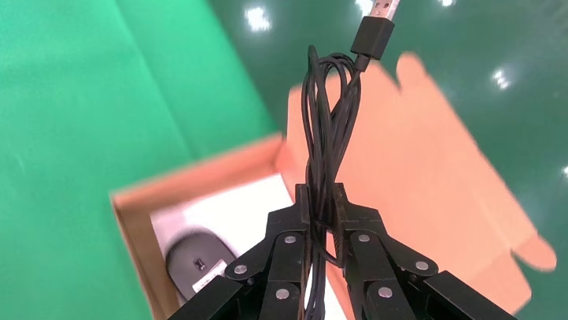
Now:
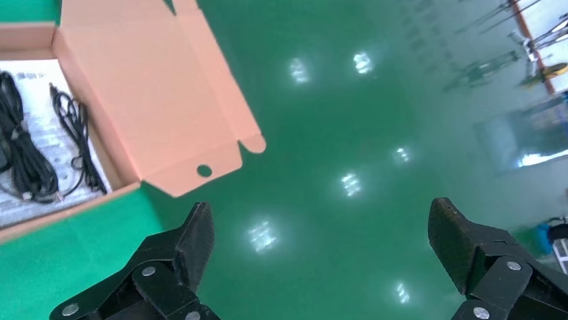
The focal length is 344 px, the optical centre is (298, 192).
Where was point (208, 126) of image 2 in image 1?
[471, 238]
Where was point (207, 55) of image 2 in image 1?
[447, 132]
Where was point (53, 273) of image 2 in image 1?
out of view
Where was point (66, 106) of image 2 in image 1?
hidden
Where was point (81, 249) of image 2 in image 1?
out of view
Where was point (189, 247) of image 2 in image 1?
on the gripper
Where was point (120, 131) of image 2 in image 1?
hidden
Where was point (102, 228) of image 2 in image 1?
out of view
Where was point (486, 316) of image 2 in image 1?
on the gripper
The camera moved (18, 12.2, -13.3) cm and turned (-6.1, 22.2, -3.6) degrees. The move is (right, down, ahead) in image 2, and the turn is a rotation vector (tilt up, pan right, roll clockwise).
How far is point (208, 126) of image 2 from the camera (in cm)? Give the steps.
Match in image 1: (471, 238)
Lens distortion: small
Corrected for the turn = (471, 238) rotated by (6.1, -22.2, 3.6) degrees = (323, 204)
Parallax in x = 323 - 208 = 115 px
Pixels from centre = 323 - 298 = 25 px
Depth = (focal length × move right - pixels from centre × move ahead) / parallax = (344 × 18 - 25 × (-13.3)) / 115 = (6192 - (-332.5)) / 115 = 6524.5 / 115 = 56.7 cm
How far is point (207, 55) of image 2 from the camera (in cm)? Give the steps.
Match in image 1: (447, 132)
Lens distortion: small
Corrected for the turn = (447, 132) rotated by (6.1, -22.2, 3.6) degrees = (311, 105)
Parallax in x = 311 - 207 = 104 px
Pixels from centre = 311 - 298 = 13 px
Depth = (focal length × move right - pixels from centre × move ahead) / parallax = (344 × 18 - 13 × (-13.3)) / 104 = (6192 - (-172.9)) / 104 = 6364.9 / 104 = 61.2 cm
